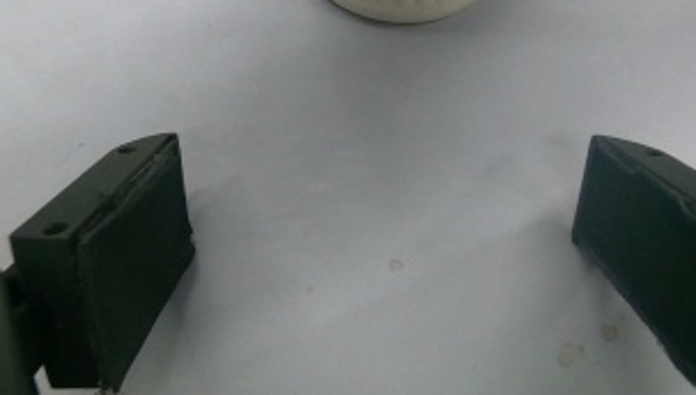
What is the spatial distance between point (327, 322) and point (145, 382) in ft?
0.118

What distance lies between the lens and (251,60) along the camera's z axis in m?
0.122

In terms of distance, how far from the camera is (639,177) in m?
0.077

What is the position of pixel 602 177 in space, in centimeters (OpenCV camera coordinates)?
(4.4, -0.3, 8.6)

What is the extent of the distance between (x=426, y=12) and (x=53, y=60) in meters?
0.094

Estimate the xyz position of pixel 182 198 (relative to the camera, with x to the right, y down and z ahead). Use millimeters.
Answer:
(-31, 0, 93)

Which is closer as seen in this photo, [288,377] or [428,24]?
[288,377]

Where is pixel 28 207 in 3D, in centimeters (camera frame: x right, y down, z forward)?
(-6.9, 0.2, 10.9)

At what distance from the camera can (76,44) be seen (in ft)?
0.407

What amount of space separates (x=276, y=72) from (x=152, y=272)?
0.060 metres

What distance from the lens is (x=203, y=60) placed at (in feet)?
0.401

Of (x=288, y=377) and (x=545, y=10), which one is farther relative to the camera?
(x=545, y=10)

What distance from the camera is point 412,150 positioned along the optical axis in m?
0.113

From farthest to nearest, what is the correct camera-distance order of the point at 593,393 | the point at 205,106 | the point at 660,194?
the point at 205,106, the point at 593,393, the point at 660,194

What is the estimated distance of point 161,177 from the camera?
0.276 ft

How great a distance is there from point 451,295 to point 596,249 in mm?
29

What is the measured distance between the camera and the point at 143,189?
7.8 cm

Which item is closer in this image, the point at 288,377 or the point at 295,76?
the point at 288,377

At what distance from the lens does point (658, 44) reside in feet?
0.406

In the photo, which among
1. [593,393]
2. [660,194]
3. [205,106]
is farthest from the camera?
[205,106]

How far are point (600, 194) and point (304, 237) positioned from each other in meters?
0.058

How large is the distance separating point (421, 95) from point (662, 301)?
0.067 meters

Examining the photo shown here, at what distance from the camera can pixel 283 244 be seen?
4.16 inches
